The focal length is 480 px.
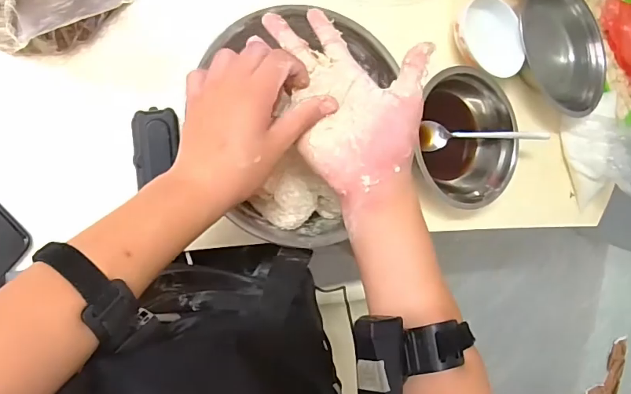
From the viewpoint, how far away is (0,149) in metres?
0.44

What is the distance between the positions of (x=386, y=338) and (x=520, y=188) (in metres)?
0.51

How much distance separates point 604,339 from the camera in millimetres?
2035

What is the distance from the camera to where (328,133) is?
38.7 centimetres

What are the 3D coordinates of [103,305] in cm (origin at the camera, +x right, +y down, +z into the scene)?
(-12.3, 6.2, 25.7)

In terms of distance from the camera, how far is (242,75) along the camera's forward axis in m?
0.36

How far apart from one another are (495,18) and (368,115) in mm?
352

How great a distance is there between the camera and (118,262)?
276 millimetres

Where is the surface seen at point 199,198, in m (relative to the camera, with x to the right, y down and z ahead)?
(-0.080, 0.001, 0.330)

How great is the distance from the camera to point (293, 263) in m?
0.47

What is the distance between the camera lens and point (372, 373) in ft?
1.05

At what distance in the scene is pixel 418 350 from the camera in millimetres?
346

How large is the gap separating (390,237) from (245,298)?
0.17 m

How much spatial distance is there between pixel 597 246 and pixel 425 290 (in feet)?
6.48

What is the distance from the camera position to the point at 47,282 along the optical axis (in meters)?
0.24

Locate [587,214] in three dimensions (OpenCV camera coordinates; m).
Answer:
(0.505, 0.000, 0.793)
